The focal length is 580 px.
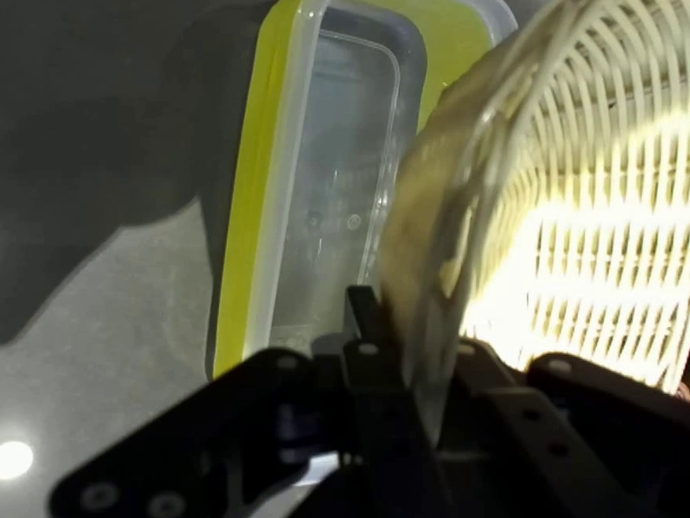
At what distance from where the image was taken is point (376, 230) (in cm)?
33.7

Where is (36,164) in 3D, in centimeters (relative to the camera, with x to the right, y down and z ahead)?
(-13.5, -4.2, 24.1)

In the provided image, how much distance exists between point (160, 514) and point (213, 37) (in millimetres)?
234

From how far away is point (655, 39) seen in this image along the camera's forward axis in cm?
18.1

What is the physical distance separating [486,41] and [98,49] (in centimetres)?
17.2

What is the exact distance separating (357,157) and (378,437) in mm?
243

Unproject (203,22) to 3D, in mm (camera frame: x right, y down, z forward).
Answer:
(-65, -109, 262)

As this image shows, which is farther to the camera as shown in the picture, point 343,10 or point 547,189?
point 343,10

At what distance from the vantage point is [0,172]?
23.4 centimetres

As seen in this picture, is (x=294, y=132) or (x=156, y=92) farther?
(x=156, y=92)

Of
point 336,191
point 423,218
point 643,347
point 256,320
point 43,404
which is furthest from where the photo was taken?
point 336,191

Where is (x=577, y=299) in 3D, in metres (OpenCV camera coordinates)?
(0.086, 0.015, 0.227)

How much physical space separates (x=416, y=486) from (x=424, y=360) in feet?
0.152

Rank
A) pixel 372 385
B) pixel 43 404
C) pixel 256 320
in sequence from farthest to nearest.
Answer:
pixel 43 404
pixel 256 320
pixel 372 385

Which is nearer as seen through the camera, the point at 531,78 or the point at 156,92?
the point at 531,78

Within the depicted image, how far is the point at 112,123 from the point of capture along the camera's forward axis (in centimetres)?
25.3

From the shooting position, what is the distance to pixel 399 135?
1.066ft

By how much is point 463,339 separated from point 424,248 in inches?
1.00

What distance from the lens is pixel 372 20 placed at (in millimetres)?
303

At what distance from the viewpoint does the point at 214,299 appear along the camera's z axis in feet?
1.005

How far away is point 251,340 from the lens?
0.818 ft

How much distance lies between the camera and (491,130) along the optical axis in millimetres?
119

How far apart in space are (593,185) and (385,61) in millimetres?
142
